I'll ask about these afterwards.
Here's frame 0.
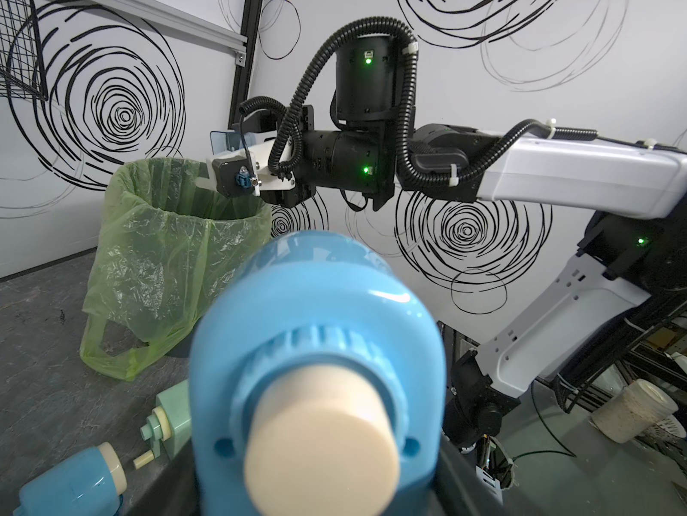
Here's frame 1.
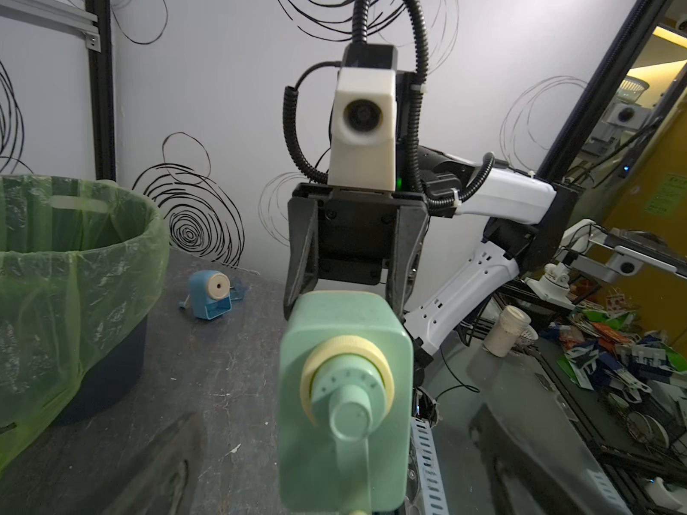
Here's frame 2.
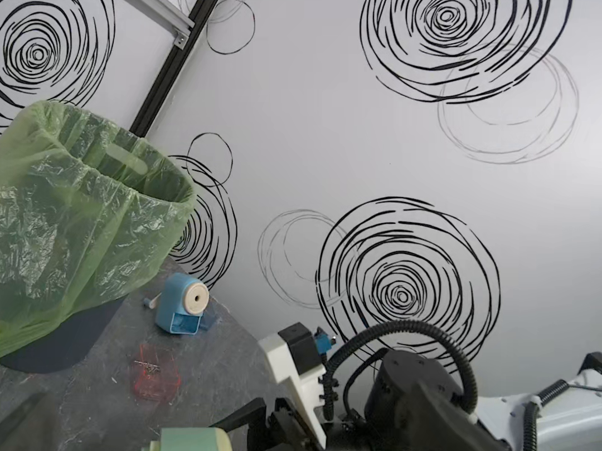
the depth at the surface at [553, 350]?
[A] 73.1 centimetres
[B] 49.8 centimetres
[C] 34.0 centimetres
A
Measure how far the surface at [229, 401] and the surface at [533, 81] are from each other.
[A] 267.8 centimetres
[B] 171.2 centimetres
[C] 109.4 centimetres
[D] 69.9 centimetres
D
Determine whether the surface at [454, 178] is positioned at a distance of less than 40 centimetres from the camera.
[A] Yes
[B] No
B
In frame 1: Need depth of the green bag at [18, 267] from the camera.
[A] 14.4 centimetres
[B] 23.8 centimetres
B
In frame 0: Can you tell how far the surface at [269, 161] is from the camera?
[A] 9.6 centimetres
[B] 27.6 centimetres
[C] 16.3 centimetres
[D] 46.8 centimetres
B
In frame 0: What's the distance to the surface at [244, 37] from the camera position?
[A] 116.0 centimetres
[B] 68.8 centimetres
B
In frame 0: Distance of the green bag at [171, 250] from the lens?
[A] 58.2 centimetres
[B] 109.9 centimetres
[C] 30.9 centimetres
C
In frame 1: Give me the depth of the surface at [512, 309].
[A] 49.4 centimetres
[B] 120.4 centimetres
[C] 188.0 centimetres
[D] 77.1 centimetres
D
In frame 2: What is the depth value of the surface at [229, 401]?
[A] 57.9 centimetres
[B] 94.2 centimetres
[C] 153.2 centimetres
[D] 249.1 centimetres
A
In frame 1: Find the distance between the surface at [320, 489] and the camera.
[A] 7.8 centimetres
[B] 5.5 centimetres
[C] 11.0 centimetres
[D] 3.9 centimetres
C
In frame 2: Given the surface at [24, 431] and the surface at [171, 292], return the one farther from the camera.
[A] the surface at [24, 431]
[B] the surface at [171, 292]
B
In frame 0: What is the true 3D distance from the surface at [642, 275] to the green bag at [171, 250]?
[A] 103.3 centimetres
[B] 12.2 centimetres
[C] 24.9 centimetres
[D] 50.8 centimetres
D
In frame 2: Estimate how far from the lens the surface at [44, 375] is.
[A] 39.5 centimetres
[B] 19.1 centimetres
A
